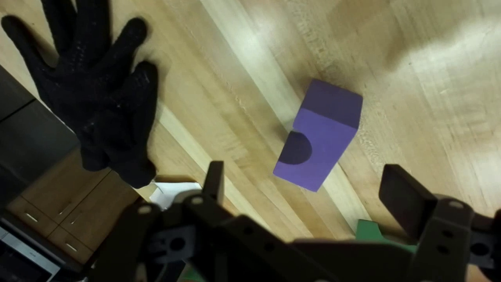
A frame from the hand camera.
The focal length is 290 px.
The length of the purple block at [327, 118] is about 8 cm.
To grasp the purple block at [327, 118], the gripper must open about 4 cm.
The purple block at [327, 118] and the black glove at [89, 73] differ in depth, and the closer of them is the purple block.
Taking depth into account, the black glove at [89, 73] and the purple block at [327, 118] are 22 cm apart.
